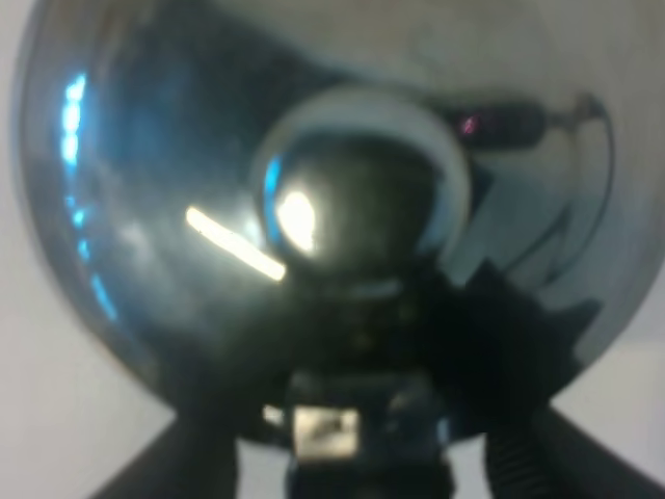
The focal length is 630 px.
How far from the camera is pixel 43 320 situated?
0.638 ft

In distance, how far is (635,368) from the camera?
21.7 centimetres

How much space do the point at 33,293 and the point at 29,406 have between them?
0.118 ft

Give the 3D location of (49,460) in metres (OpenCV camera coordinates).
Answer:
(-0.090, 0.066, 0.201)

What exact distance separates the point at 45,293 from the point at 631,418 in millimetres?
197

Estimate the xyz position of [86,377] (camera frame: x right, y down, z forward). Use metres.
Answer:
(-0.077, 0.039, 0.198)

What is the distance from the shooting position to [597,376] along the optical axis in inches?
8.54

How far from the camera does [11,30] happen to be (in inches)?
7.21

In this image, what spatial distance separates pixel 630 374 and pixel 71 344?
0.601ft

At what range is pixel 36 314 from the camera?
0.637 feet

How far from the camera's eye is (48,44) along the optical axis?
7.24 inches

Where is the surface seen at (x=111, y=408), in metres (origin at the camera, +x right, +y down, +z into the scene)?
(-0.070, 0.049, 0.200)

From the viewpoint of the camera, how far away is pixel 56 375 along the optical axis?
0.647 ft

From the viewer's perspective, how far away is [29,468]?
20.1cm

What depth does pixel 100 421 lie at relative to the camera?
0.200 metres

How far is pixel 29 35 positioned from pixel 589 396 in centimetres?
21.0

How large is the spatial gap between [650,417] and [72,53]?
220 mm
